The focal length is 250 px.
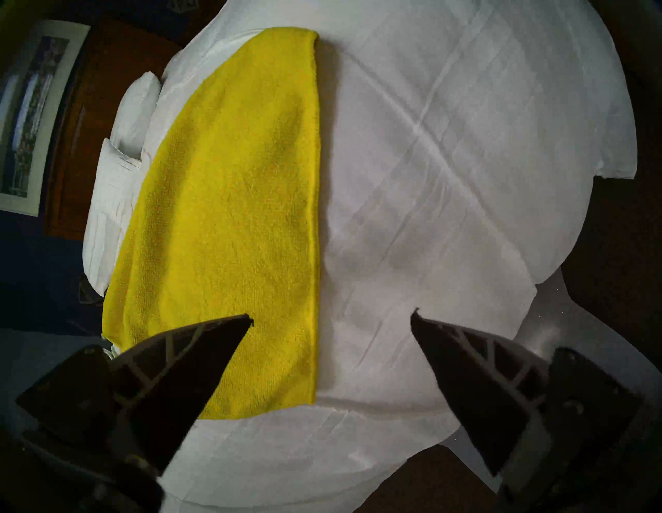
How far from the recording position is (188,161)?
156 mm

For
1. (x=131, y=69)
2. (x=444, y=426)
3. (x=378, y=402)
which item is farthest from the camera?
(x=131, y=69)

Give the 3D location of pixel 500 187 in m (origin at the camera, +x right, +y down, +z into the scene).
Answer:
(0.125, -0.045, 0.168)

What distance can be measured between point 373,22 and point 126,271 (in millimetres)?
249

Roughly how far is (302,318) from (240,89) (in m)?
0.146

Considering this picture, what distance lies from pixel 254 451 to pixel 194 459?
0.055 metres

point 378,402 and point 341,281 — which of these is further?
point 378,402

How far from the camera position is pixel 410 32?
12.2 cm

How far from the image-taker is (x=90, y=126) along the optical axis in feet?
4.521

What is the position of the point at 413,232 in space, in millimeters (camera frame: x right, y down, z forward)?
(55, -12, 159)

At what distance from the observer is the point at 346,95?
12.9 centimetres

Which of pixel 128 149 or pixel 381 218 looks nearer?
pixel 381 218

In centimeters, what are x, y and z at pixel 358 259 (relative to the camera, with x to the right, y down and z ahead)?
(1.9, 0.5, 15.6)

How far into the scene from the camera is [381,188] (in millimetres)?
143

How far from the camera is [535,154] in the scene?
164 millimetres

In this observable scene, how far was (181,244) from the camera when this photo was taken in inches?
6.27

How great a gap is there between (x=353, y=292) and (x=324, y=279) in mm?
24

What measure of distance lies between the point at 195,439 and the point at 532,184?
1.134ft

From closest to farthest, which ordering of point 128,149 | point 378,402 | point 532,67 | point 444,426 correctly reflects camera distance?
point 532,67, point 378,402, point 444,426, point 128,149

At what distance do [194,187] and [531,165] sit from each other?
0.789ft

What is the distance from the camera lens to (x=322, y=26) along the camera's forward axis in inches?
5.06

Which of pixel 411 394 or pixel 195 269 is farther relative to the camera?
pixel 411 394

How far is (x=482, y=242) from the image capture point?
0.185 metres
